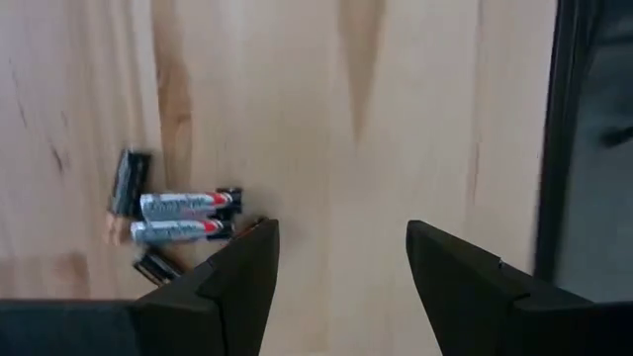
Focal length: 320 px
> Side offset from my fingertips to the silvery Energizer battery at pixel <152, 232>? Use cm. Number only. Positive means right.
-9.9
> Approach-axis distance from fingertips to the silvery Energizer battery at pixel <152, 232>, please. Use cm. Number only.
5.4
